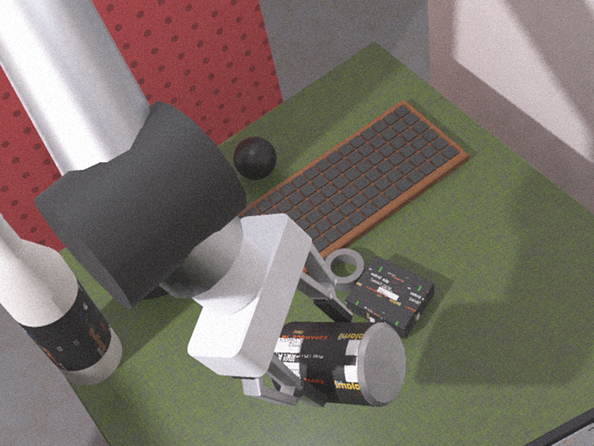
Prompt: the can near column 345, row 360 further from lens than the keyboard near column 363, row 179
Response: no

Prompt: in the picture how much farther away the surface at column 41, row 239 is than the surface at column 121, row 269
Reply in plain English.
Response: 105.2 centimetres.

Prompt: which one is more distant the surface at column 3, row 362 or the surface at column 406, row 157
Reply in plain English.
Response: The surface at column 3, row 362, by depth.

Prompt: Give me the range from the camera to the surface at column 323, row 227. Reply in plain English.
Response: The camera is 109.1 centimetres from the surface at column 323, row 227.

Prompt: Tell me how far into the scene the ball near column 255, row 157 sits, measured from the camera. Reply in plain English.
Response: Depth: 112.6 centimetres.

